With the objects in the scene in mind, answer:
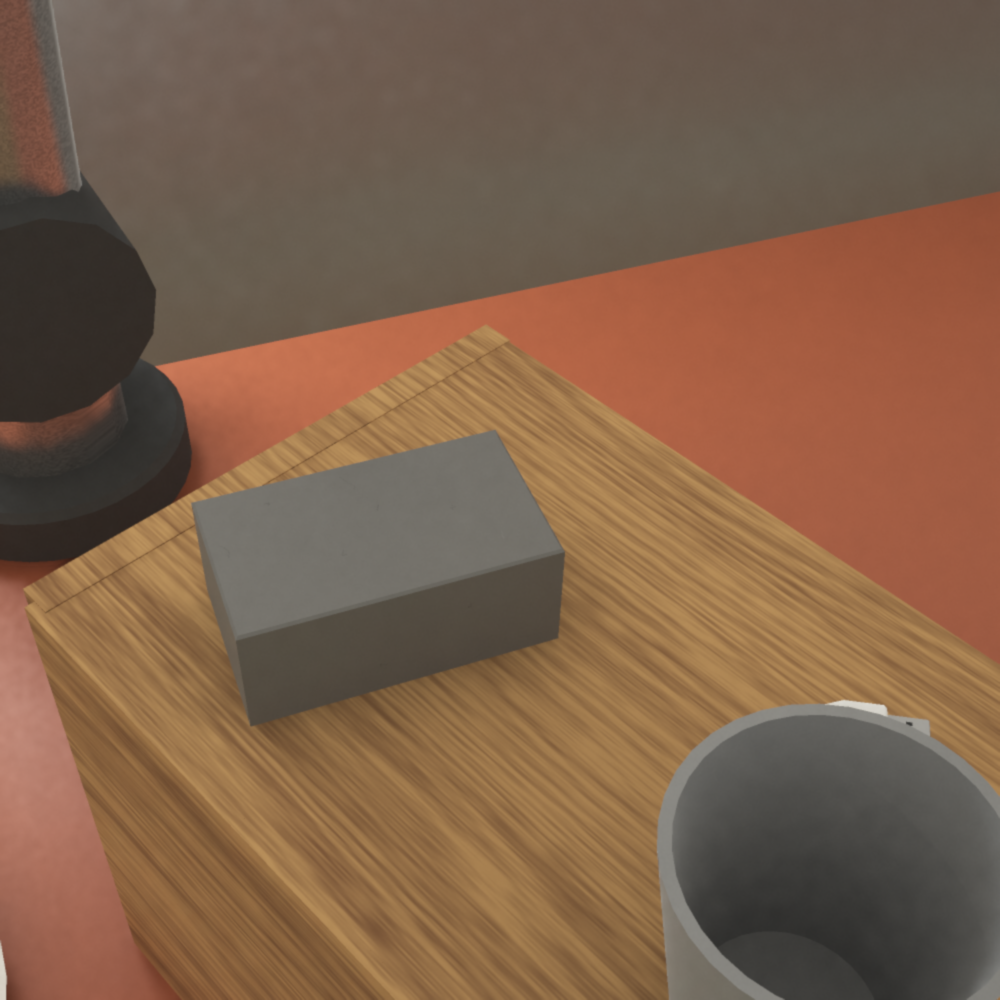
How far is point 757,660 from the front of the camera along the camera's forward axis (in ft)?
1.370

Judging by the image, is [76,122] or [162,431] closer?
[162,431]

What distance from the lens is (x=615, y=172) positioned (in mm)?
1026

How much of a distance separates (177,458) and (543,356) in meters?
0.234

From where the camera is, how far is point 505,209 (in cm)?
101.3

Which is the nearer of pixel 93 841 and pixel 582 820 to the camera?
pixel 582 820

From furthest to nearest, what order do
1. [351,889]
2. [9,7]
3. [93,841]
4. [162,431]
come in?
[162,431]
[93,841]
[9,7]
[351,889]

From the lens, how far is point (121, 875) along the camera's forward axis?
0.521 meters

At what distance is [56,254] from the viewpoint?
0.616m

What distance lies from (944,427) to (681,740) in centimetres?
47.6

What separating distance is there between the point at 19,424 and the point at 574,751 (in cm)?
40.7

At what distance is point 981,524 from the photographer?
75.5 cm

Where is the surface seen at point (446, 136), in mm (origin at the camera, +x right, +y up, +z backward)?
(-36, 247, -954)

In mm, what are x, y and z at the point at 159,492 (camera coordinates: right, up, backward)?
(-178, 4, -732)

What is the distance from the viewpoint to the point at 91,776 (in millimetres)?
474

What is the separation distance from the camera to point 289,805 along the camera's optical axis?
378 mm

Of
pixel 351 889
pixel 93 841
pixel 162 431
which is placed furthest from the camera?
pixel 162 431

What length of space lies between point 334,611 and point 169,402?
0.413 metres

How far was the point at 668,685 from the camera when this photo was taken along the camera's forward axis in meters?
0.410

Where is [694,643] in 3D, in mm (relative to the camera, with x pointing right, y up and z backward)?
(59, -43, -422)

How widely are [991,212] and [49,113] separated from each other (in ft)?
2.137

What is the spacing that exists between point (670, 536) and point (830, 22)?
679mm

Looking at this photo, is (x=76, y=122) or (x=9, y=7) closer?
(x=9, y=7)
